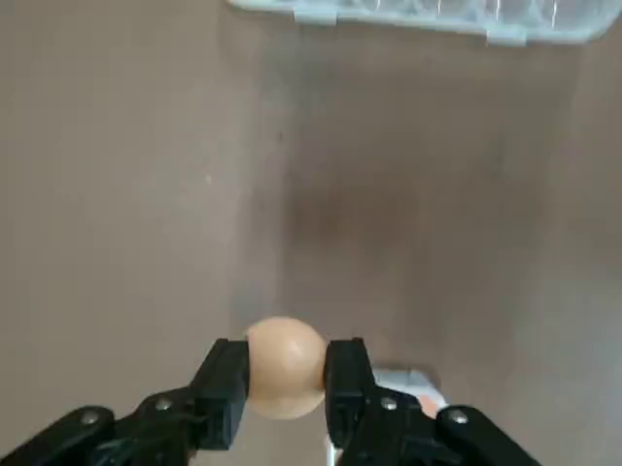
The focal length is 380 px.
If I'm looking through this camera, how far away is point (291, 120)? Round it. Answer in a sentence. The depth is 0.30m.
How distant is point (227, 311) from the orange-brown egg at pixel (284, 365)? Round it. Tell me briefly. Best guess: 0.21m.
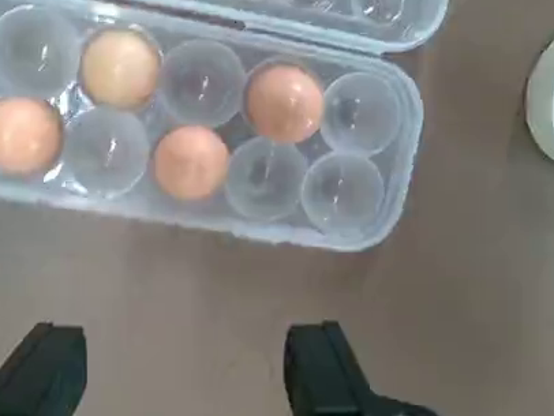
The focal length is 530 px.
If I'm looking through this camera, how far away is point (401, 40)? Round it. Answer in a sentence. The depth is 0.30m.
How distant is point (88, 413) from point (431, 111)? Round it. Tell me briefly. Best guess: 0.30m.
